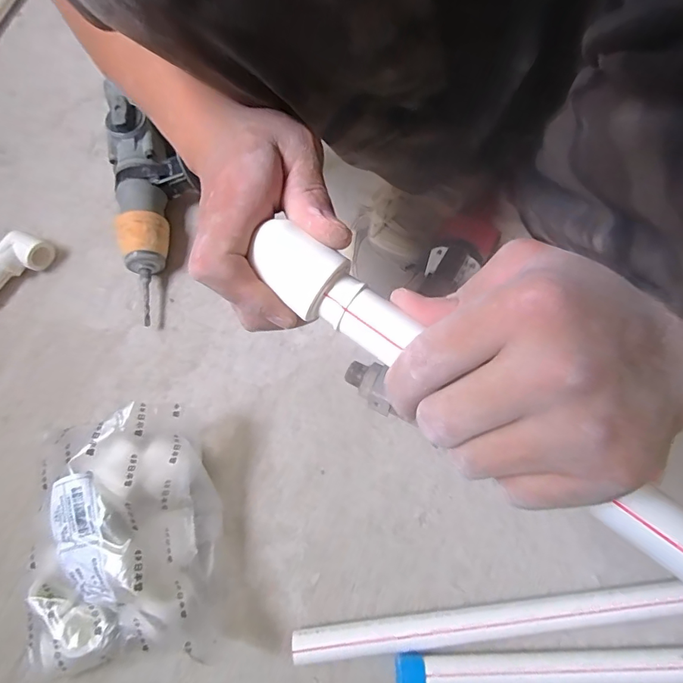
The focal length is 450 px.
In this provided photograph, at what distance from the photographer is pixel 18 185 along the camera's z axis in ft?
1.935

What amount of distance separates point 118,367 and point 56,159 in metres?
0.339

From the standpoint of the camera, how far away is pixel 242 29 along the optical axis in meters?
0.187

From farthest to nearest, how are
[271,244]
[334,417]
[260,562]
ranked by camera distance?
1. [334,417]
2. [260,562]
3. [271,244]

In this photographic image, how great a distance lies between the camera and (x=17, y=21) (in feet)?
2.352

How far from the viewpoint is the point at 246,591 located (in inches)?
15.77

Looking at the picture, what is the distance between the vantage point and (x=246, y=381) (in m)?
0.483

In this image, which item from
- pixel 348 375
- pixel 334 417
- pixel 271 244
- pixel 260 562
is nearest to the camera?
pixel 271 244

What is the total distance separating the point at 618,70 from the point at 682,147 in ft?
0.115

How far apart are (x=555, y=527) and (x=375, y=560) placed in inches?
6.84

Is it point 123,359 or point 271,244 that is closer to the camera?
point 271,244

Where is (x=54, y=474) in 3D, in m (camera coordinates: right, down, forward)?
(-0.258, 0.119, 0.400)

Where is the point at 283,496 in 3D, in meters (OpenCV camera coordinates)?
(-0.057, 0.150, 0.434)

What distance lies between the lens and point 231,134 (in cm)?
24.0

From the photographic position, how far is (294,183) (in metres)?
0.222

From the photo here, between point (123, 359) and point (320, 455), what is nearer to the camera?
point (320, 455)

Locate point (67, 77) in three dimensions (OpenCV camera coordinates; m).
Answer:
(-0.423, -0.408, 0.683)

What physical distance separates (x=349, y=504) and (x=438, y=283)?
22.6 cm

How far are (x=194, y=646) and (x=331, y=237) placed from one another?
0.313 metres

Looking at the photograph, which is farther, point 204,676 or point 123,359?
point 123,359

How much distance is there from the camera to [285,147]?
0.224 meters

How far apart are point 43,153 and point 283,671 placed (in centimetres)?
69.3

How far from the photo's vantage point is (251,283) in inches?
8.04
